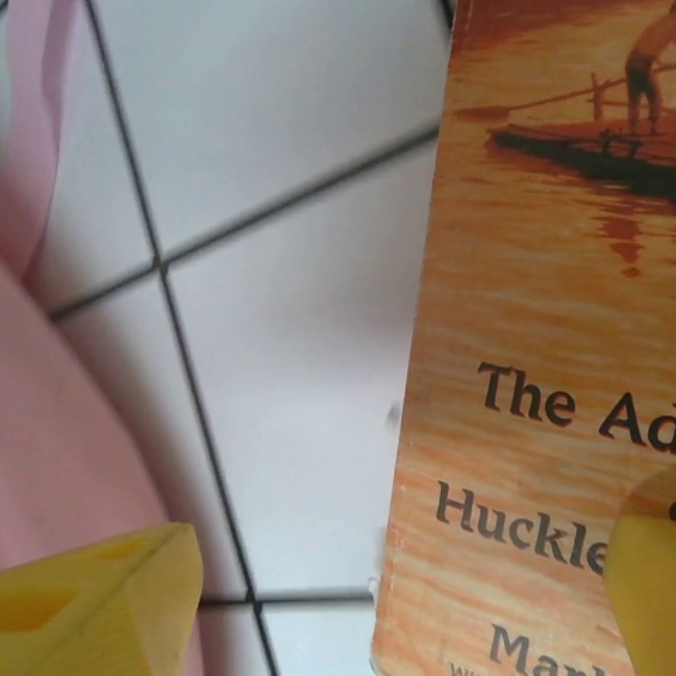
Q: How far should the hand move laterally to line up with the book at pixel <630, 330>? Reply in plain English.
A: 34 mm right or so.
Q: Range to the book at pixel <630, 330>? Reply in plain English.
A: About 84 mm from the camera.
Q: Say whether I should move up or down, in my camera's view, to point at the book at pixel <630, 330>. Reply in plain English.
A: Go up to aim at the book at pixel <630, 330>.
